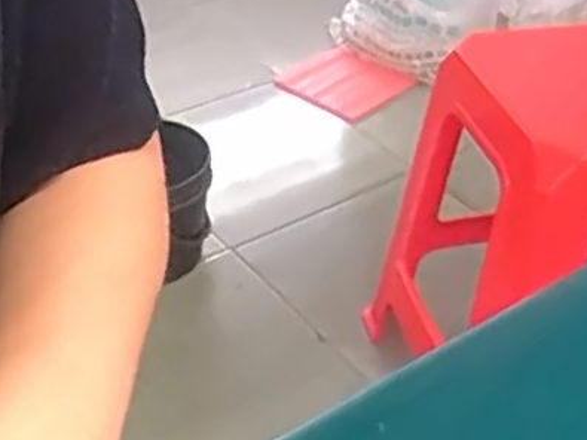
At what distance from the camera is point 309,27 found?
84.52 inches

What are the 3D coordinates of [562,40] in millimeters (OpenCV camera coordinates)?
(308, -206, 1058)

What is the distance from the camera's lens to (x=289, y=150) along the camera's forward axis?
1.772 meters

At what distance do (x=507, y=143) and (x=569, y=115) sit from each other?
7.0 centimetres

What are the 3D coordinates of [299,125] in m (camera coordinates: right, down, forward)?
(0.012, -0.186, 1.812)

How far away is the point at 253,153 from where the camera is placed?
5.826ft

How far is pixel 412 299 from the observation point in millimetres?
1170

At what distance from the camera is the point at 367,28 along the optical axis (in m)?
1.912

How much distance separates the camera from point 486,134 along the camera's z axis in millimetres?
978

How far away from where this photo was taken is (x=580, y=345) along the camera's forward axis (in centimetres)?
34.4

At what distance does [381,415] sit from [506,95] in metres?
0.705

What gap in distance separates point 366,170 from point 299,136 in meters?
0.195

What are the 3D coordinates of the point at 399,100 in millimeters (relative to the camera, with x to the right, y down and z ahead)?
(210, -240, 1845)

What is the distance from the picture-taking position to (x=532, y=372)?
13.18 inches

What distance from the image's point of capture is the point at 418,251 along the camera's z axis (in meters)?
1.303
